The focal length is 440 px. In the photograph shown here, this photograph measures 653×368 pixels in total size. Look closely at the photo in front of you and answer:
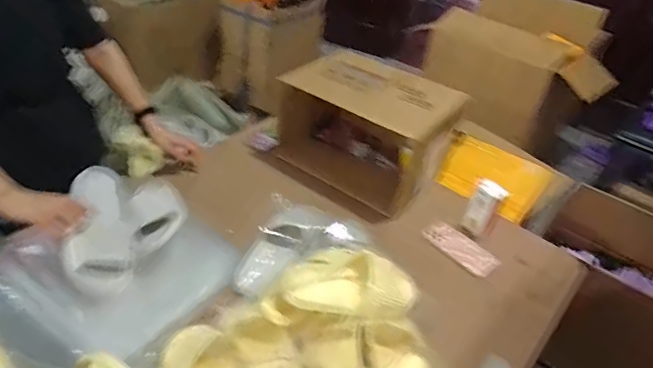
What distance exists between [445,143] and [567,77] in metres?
1.08

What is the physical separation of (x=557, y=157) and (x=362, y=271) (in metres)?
2.00

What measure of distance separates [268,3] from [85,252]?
1557 millimetres

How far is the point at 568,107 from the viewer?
2256 millimetres

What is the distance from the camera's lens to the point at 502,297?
101.8cm

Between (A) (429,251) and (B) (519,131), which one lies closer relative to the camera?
(A) (429,251)

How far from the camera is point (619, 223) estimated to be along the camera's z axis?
1356 millimetres

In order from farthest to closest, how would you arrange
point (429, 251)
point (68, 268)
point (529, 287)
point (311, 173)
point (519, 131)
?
point (519, 131) > point (311, 173) > point (429, 251) > point (529, 287) > point (68, 268)

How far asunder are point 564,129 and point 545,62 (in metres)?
0.56

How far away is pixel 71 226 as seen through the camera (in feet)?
2.61

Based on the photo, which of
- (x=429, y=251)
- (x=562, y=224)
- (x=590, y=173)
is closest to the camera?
(x=429, y=251)

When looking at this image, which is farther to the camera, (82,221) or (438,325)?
(438,325)

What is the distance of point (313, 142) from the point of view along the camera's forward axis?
1260 mm

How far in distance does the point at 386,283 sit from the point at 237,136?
74.7 centimetres

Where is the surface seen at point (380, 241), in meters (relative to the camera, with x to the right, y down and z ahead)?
(0.136, 0.145, 1.110)

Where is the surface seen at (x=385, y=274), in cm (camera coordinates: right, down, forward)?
(9.9, 15.2, 73.9)

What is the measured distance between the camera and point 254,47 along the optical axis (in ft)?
6.91

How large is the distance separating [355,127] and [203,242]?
0.51 meters

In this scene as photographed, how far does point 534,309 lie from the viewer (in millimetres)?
975

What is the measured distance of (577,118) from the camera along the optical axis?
2254 millimetres

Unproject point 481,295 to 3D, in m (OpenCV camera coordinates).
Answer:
(0.367, 0.263, 1.040)

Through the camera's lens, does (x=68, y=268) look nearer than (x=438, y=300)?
Yes

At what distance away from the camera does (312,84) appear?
1160 mm
